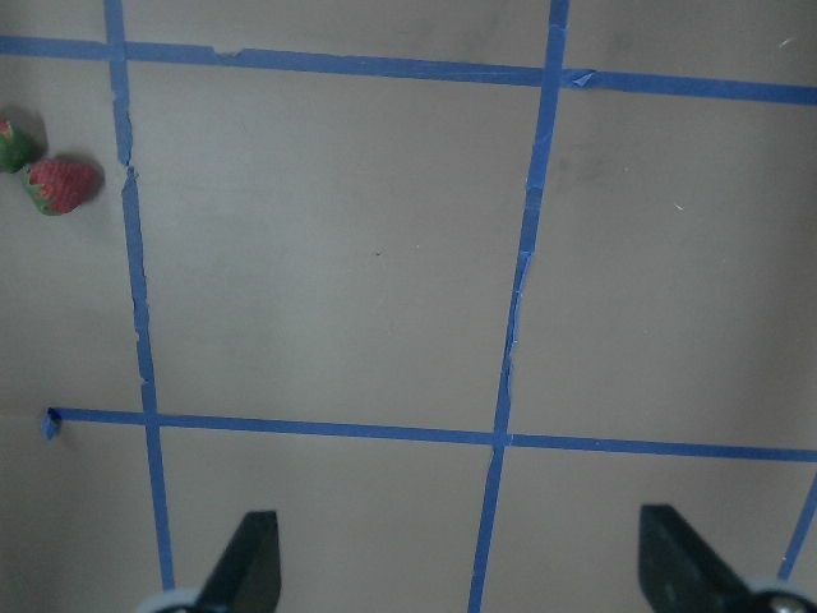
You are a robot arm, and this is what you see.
Measured from the fingertips, the strawberry near (58, 185) is 302mm away.
